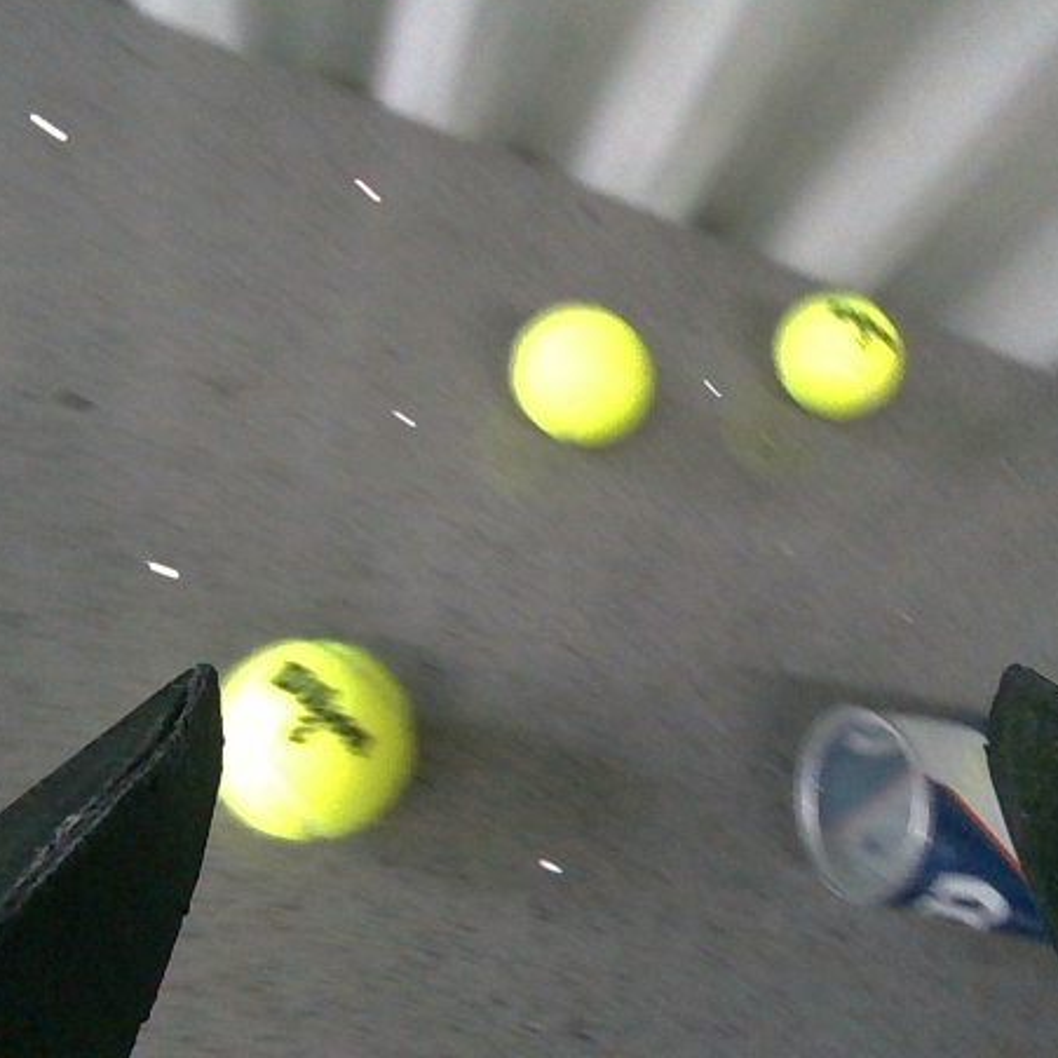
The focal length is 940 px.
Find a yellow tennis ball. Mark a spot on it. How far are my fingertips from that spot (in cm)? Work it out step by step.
Where the fingertips would meet: pixel (592, 706), depth: about 10.2 cm
Yellow tennis ball: pixel (582, 367), depth: about 45.7 cm
Ahead = object depth - fingertip depth = 45.7 - 10.2 = 35.5 cm
Right of the fingertips: about 2.6 cm
Down from the fingertips: about -9.0 cm
Distance = sqrt(ahead^2 + right^2 + down^2) = sqrt(35.5^2 + 2.6^2 + (-9.0)^2) = 36.7 cm
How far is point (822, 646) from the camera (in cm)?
47.8
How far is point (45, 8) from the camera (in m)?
0.57
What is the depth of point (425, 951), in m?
0.34
